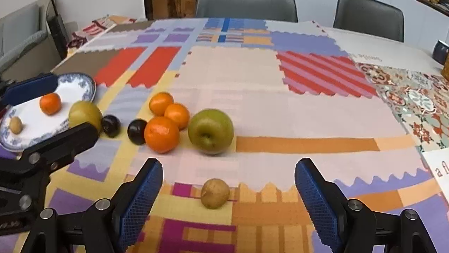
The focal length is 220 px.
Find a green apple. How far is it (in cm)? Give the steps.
Position in the image: (211, 128)
Endpoints: (187, 131), (233, 131)
Span in the image = 233 - 187 = 46 px
True span ≈ 4.7 cm
Distance = focal length · true span / span in the image = 220 · 4.7 / 46 = 22.5 cm
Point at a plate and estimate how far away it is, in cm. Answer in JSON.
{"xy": [77, 87], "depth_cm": 32.9}
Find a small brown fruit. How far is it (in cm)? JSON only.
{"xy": [214, 194], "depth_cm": 17.0}
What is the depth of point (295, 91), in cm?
33.8
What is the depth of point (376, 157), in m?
0.22
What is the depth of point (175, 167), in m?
0.22
